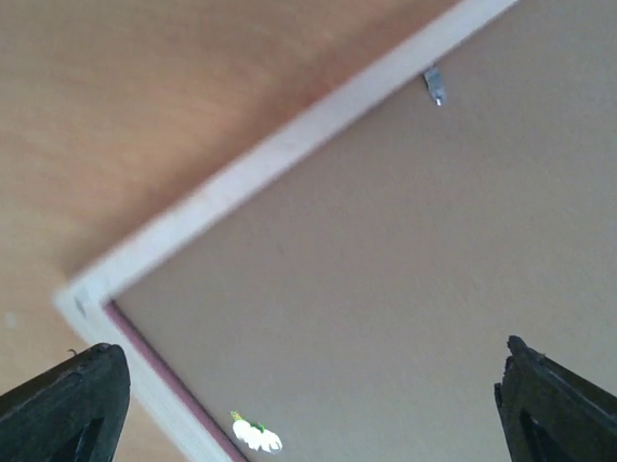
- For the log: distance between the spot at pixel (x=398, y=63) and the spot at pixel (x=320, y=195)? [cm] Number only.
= 7.1
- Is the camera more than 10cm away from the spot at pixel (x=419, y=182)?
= Yes
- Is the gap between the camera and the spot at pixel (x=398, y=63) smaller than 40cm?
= Yes
